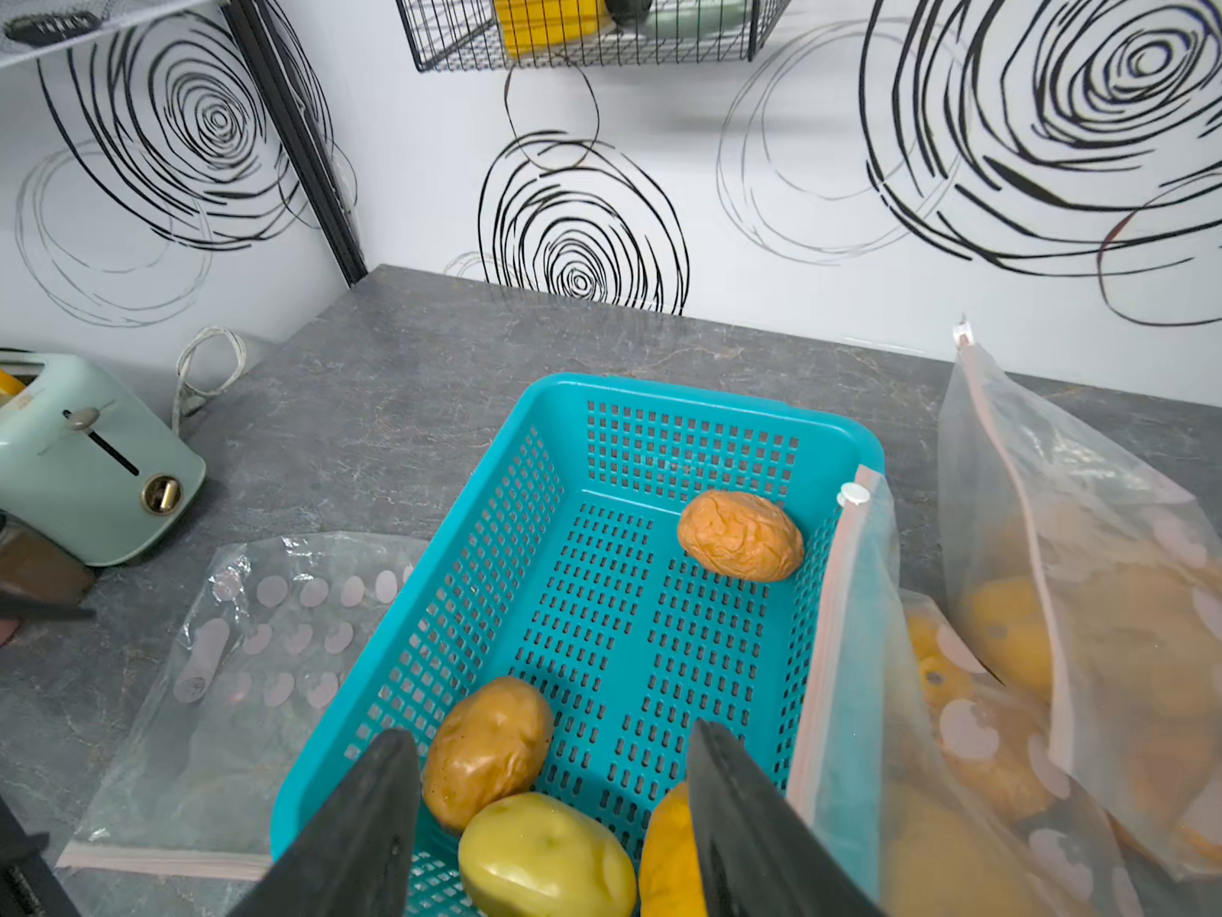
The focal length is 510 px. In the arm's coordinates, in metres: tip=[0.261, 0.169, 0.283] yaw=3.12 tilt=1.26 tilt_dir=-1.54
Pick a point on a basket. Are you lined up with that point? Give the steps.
Basket: at (626, 604)
Going straight down, the gripper lands: below the picture
Gap right in the picture ≈ 0.013 m
Gap up in the picture ≈ 0.178 m
Picture right, in the arm's axes = (cos(yaw), sin(yaw)) = (cos(3.12), sin(3.12)) = (-1.000, 0.022)
Picture up, in the arm's axes = (-sin(yaw), cos(yaw)) = (-0.022, -1.000)
Move = gap right × picture right + gap up × picture up = 0.013 × (-1.000, 0.022) + 0.178 × (-0.022, -1.000) = (-0.017, -0.178) m
Goal = tip + move = (0.261, 0.169) + (-0.017, -0.178) = (0.244, -0.009) m
Length of the move = √((-0.017)² + (-0.178)²) = 0.179 m
Lined up (within 0.02 m)? 0.179 ≥ 0.02, so no
